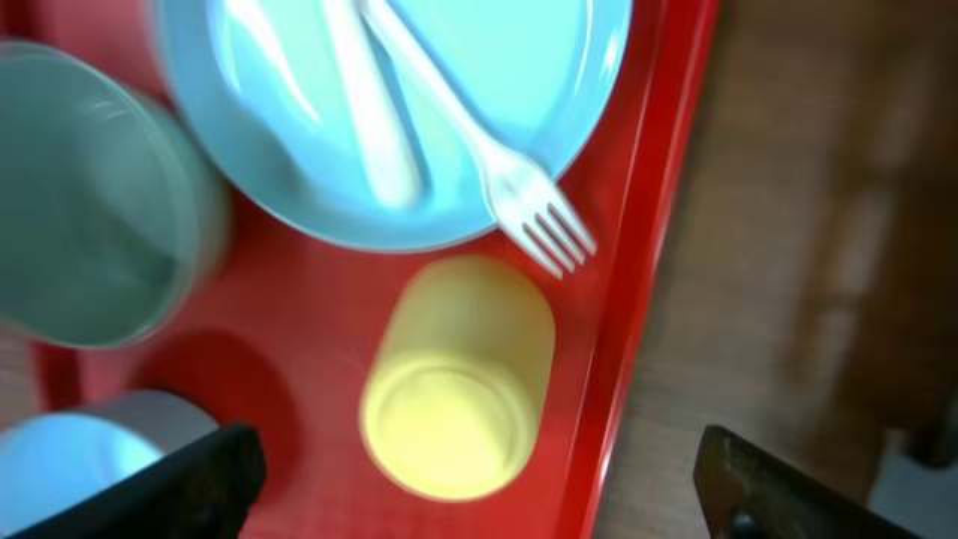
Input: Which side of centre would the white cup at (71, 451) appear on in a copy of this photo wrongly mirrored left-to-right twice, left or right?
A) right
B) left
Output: B) left
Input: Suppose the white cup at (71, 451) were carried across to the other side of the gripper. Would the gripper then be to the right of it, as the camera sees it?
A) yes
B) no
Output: B) no
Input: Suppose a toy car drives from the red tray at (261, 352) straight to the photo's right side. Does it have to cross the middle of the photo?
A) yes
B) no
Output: A) yes
